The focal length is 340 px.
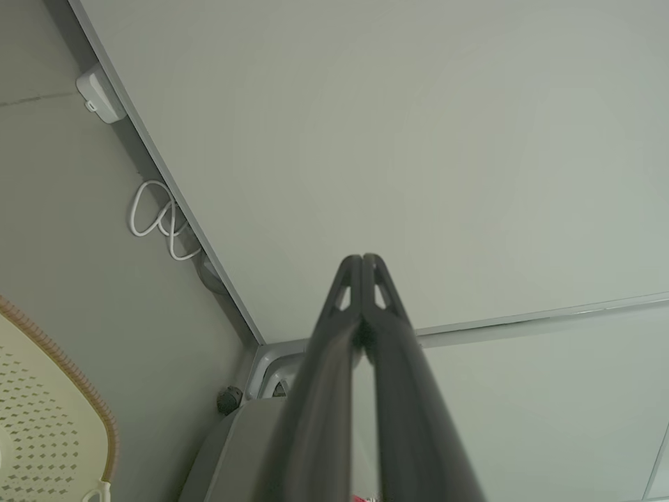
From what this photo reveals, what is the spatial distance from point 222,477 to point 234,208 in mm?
517

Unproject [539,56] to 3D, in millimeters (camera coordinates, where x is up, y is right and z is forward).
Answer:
(333, 350, 531)

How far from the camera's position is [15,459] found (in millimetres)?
435

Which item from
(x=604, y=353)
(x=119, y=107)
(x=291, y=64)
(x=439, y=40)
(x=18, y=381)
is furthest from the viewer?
(x=604, y=353)

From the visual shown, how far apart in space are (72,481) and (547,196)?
87.3 cm

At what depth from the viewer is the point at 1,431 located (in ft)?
1.427

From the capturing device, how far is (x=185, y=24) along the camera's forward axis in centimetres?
58.4

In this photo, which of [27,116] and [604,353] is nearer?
[27,116]

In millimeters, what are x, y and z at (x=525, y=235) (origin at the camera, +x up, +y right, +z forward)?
(34, 424, 714)

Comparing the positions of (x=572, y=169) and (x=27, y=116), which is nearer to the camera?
(x=27, y=116)

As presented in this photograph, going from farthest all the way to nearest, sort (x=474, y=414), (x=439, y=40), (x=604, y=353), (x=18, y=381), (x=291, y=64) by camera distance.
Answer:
(x=474, y=414) → (x=604, y=353) → (x=291, y=64) → (x=439, y=40) → (x=18, y=381)

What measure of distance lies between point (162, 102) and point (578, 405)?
4.495ft

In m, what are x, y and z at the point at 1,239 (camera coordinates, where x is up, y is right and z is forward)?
(0.016, -0.461, 0.499)

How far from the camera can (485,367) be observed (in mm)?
949

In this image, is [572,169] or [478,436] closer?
[572,169]

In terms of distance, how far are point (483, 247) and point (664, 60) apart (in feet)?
1.531

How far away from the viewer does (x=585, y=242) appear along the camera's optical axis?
27.74 inches

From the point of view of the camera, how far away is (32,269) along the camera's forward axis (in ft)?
1.749

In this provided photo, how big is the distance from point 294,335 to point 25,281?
1.953 feet

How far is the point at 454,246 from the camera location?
75.3 centimetres

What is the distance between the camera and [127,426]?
634mm

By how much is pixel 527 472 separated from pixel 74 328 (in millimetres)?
1503

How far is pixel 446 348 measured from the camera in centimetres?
93.0
